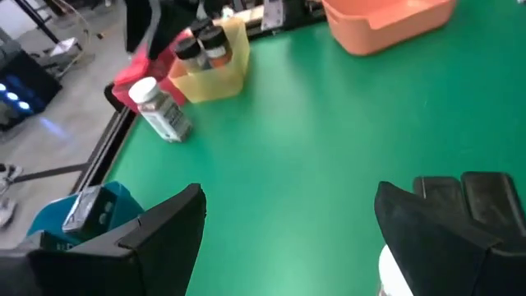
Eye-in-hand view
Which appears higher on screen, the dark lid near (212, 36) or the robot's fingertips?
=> the dark lid near (212, 36)
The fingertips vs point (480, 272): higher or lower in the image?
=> higher
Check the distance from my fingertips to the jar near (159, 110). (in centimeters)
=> 35.2 cm
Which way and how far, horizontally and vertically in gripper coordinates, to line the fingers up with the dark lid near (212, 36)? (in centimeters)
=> 10.0 cm to the left and 8.3 cm up
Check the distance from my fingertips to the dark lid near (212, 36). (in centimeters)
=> 40.5 cm
